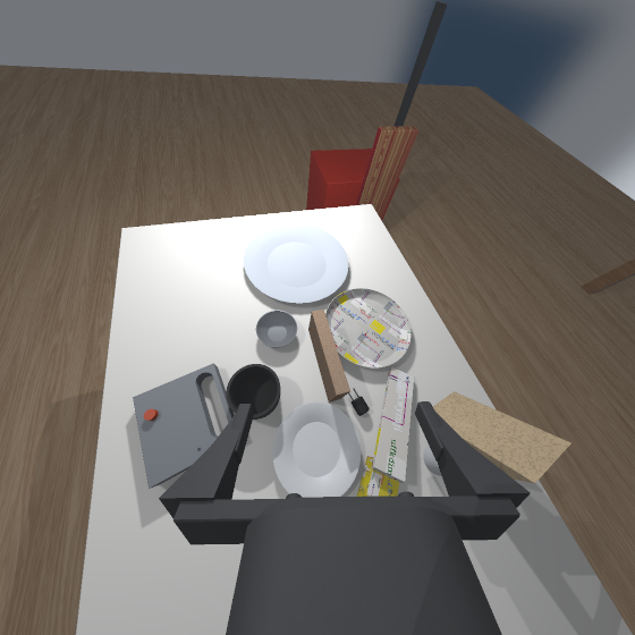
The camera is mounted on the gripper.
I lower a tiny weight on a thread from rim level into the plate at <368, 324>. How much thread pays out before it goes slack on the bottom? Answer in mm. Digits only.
16

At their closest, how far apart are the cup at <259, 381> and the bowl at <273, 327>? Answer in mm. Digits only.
46

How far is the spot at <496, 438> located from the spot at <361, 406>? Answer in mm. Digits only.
206

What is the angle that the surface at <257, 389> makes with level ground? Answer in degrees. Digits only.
0

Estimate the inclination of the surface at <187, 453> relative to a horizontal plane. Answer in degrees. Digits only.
0

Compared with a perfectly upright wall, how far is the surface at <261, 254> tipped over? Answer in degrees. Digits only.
73

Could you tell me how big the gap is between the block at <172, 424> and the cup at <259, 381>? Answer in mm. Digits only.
7

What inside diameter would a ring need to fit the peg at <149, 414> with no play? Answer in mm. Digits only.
16

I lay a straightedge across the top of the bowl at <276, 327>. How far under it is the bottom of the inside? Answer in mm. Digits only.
24

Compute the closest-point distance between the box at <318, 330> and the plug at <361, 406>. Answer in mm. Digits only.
15

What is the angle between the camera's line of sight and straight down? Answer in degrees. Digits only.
29

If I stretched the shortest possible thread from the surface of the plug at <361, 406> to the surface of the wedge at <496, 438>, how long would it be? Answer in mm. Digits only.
110

